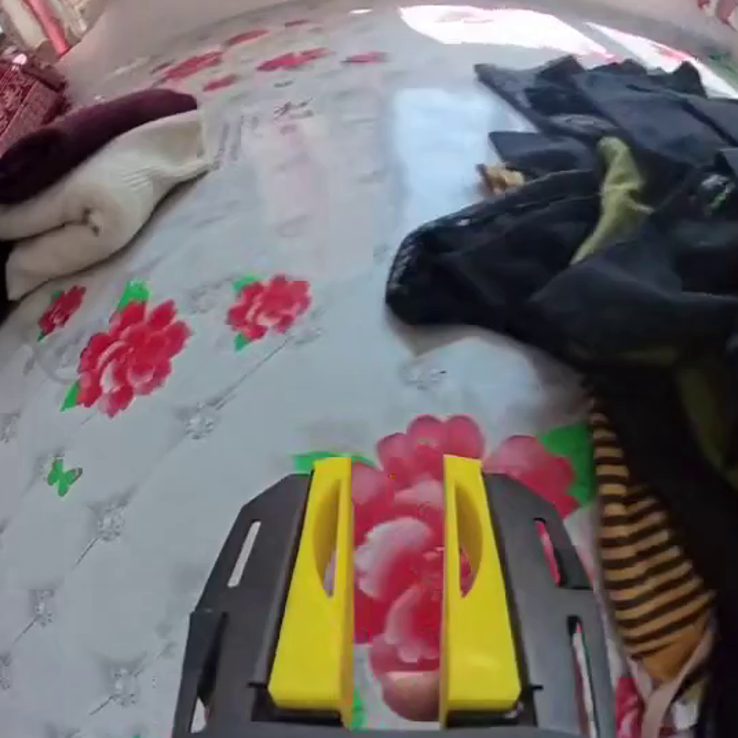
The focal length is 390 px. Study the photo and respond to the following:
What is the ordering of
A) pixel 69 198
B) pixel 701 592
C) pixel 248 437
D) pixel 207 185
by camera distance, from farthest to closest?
pixel 207 185
pixel 69 198
pixel 248 437
pixel 701 592

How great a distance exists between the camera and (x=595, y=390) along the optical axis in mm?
255

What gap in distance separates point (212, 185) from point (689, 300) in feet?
1.714

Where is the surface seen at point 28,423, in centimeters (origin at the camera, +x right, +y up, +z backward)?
(-38.2, -3.5, -33.6)

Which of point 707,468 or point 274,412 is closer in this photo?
point 707,468

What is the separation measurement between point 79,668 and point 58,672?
3.1cm

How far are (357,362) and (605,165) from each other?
12.29 inches

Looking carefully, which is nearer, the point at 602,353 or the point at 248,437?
the point at 602,353

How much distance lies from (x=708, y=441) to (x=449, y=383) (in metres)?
0.187

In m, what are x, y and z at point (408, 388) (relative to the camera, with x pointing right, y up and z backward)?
(0.030, -0.014, -0.293)

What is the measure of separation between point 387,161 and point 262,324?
0.856ft

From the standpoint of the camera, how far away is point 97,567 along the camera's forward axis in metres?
0.249

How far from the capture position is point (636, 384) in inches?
9.08

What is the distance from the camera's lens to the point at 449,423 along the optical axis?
0.275m

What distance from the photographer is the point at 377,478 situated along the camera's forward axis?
260 mm

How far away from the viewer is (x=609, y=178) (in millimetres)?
300

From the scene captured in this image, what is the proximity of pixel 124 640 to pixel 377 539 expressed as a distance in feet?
0.734

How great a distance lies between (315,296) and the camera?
1.148 feet

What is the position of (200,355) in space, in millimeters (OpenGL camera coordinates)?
(-151, 17, -336)

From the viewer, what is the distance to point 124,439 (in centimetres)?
30.5

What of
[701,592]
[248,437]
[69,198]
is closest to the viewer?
[701,592]

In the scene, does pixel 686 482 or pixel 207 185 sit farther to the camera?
pixel 207 185

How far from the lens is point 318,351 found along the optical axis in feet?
1.049
